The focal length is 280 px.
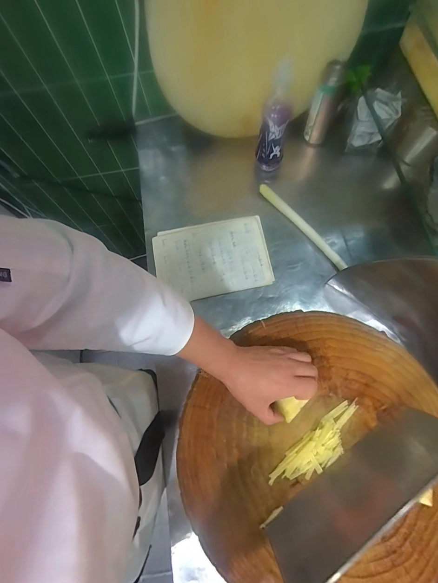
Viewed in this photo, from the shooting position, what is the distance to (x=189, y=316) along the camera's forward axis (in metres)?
0.357

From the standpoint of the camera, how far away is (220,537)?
0.383 meters

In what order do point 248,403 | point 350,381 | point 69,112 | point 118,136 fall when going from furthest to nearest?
point 118,136, point 69,112, point 350,381, point 248,403

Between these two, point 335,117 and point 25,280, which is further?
point 335,117

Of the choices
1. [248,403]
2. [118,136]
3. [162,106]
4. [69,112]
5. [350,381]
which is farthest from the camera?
[162,106]

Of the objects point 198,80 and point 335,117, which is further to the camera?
point 198,80

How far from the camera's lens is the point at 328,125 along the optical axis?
710mm

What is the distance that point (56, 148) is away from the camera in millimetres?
840

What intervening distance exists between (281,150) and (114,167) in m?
0.560

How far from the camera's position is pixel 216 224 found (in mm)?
661

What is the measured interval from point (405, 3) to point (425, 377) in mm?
728

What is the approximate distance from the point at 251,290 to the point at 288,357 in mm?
234

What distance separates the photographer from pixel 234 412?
433 millimetres

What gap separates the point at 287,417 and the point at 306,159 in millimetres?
659

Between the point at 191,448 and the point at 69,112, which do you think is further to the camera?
the point at 69,112

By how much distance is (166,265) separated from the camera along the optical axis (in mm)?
633

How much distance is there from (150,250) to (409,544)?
670 mm

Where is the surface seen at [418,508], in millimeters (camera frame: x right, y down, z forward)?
(272, 296, 380)

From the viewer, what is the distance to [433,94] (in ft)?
1.803

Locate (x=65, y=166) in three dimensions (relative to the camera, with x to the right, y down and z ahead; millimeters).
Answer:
(-497, -405, 901)

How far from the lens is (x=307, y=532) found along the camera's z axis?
30.0cm

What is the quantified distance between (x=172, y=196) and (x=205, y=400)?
56.4 cm

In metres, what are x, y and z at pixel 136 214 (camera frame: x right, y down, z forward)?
(-0.341, -0.318, 1.151)
